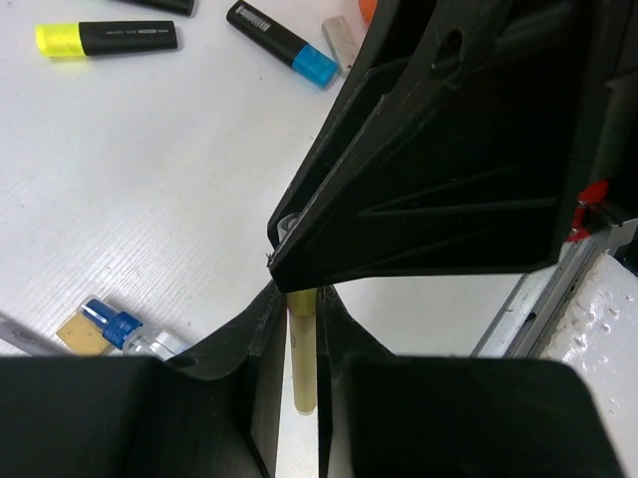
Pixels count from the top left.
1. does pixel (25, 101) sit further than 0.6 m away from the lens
no
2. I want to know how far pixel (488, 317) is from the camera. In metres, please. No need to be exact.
0.33 m
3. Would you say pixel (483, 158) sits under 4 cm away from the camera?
no
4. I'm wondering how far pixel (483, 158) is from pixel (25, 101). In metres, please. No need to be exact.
0.36 m
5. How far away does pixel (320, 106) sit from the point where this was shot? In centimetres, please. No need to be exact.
34 cm
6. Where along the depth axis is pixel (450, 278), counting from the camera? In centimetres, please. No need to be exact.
33 cm
